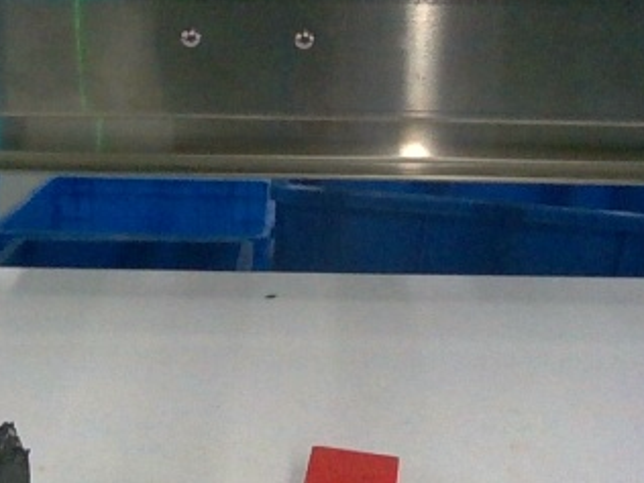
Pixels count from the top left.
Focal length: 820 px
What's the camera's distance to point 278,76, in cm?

About 42.2 cm

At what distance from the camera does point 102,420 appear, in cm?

About 39.0 cm

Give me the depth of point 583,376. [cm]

About 43.8 cm

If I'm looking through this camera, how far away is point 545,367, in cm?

About 44.4 cm

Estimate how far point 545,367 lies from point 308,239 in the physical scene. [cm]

About 38.2 cm

